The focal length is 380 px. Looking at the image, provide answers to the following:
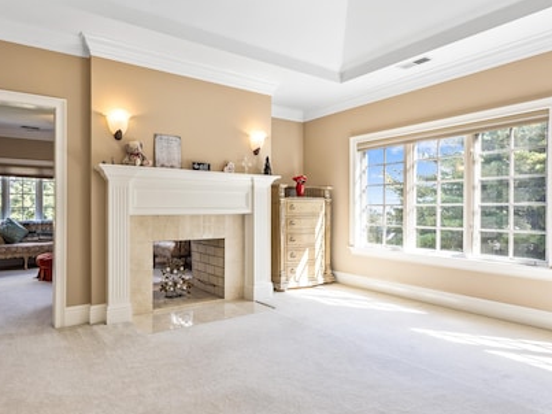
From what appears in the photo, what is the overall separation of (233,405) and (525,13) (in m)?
3.79

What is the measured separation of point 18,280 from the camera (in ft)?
17.7

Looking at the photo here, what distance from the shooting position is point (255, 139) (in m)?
4.78

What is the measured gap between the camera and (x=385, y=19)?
404cm

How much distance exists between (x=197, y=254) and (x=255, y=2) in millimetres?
3180

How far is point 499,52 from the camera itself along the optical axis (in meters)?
4.11

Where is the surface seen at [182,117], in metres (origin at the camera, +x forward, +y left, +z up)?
(4.12, 1.06, 1.00)

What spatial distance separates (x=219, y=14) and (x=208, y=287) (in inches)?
126

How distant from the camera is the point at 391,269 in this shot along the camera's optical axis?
5.14 m

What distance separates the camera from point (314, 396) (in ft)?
7.62

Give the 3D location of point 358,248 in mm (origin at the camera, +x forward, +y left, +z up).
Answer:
(5510, -1102, -591)

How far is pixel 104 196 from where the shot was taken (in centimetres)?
357

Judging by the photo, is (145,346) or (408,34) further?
(408,34)

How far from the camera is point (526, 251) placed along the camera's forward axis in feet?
13.5

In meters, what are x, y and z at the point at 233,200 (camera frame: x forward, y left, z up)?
(4.46, 0.53, 0.07)

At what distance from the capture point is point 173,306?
413 centimetres

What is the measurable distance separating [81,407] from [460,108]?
453 centimetres

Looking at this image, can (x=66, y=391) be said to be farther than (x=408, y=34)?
No

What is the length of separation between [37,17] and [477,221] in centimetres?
479

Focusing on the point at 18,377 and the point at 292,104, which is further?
the point at 292,104

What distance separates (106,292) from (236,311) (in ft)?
4.54

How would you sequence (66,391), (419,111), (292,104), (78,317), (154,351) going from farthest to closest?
(292,104)
(419,111)
(78,317)
(154,351)
(66,391)

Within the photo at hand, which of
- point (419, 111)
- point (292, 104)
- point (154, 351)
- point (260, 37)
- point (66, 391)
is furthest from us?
point (292, 104)
